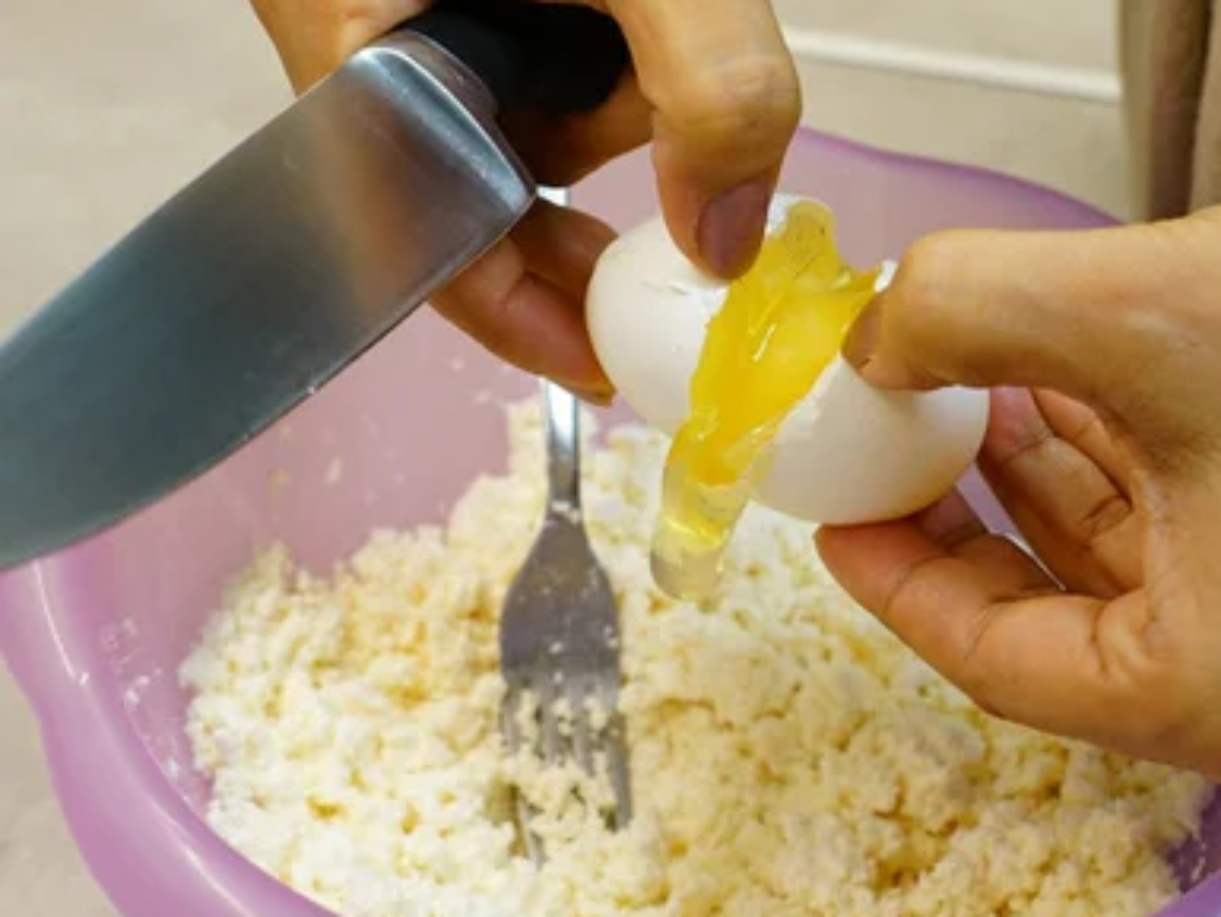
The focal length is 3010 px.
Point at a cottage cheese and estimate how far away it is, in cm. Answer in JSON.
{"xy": [727, 778], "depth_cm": 65.7}
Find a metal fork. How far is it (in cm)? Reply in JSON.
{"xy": [562, 636], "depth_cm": 67.6}
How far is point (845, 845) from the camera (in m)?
0.643
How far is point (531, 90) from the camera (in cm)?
61.2
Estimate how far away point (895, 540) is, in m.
0.627
